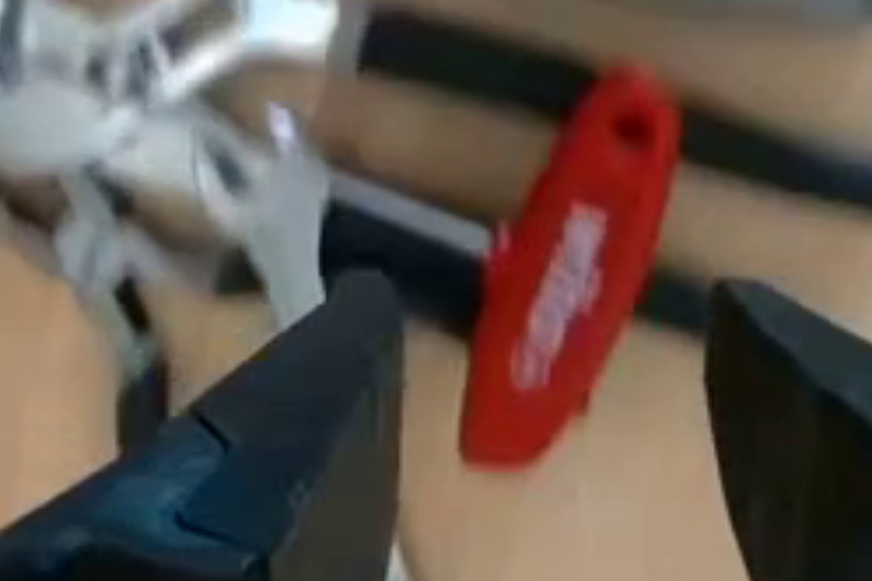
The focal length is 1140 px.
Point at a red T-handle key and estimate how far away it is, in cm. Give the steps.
Position in the image: (576, 246)
Edge pixels: (489, 463), (647, 70)
Span in the image = √((647 - 489)² + (463 - 70)²) = 424 px
Physical span ≈ 7.7 cm
Depth = focal length · physical span / span in the image = 1140 · 7.7 / 424 = 20.7 cm
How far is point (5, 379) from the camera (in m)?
0.25
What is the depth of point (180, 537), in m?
0.06
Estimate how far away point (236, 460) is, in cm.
6.9
